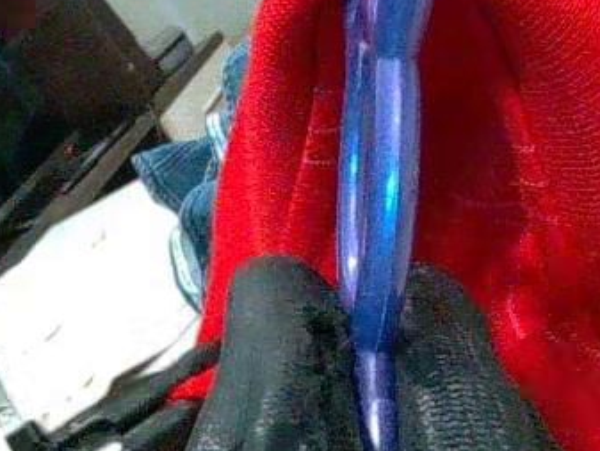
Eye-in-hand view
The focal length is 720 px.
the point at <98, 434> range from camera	25.4 cm.
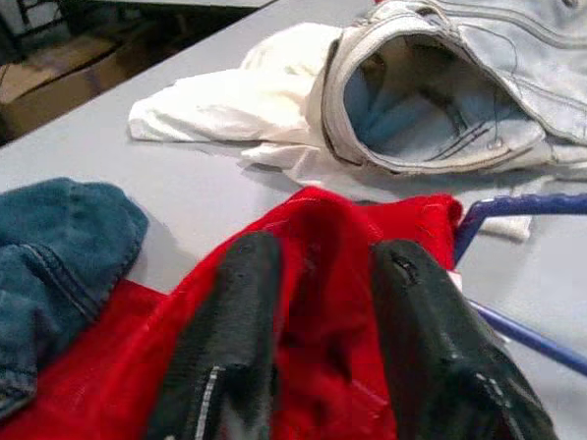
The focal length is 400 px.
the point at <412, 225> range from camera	14.1 cm.
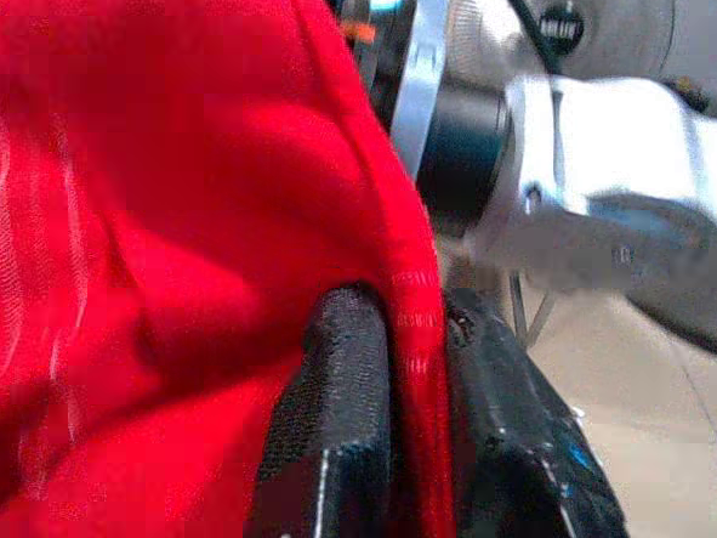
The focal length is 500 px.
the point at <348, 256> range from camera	8.8 cm.
